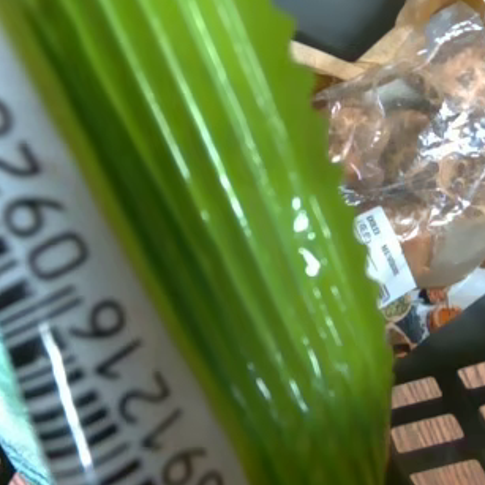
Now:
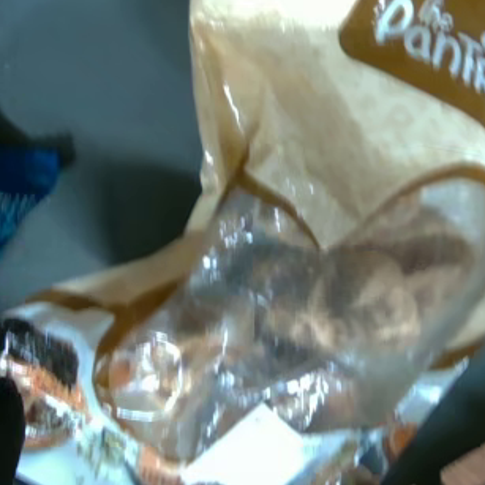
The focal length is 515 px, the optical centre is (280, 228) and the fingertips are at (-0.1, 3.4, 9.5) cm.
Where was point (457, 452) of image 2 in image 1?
[474, 360]
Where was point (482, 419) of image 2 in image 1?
out of view
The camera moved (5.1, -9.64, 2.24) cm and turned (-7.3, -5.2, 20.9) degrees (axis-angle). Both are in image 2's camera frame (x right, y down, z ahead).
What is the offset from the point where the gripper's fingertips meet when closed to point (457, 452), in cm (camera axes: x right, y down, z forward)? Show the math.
Match in image 1: (474, 360)
Lens distortion: small
Without the rotation = (474, 360) rotated by (7.3, 5.2, -20.9) degrees = (549, 210)
Shift in y = 210 - 452 = -242 px
Pixels from centre = 210 - 228 = -18 px
Depth = (focal length * move down - pixels from centre * move ahead) / shift = (515 * (-9.64) - (-18) * 2.24) / (-242) = (-4964.6 - (-40.32)) / (-242) = -4924.28 / (-242) = 20.3 cm
Right of the camera = (x - centre x) * depth / focal length = (457 - 280) * 20.3 / 515 = 7.0 cm
Down from the camera = (y - centre y) * depth / focal length = (452 - 228) * 20.3 / 515 = 8.8 cm
From the fingertips = (right, down, depth) - fingertips = (7.0, 8.8, 20.3) - (-0.1, 3.4, 9.5) = (7.1, 5.4, 10.8) cm
Would closing now pinch that exact spot? no
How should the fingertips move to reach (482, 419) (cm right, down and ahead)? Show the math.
Match in image 1: out of view, so can't triangulate
Depth ~ 20.0 cm
Right of the camera = (x - centre x) * depth / focal length = (482 - 280) * 20.0 / 515 = 7.8 cm
Down from the camera = (y - centre y) * depth / focal length = (419 - 228) * 20.0 / 515 = 7.4 cm
From the fingertips = (right, down, depth) - fingertips = (7.8, 7.4, 20.0) - (-0.1, 3.4, 9.5) = (7.9, 4.0, 10.5) cm
Would closing now pinch that exact spot? no
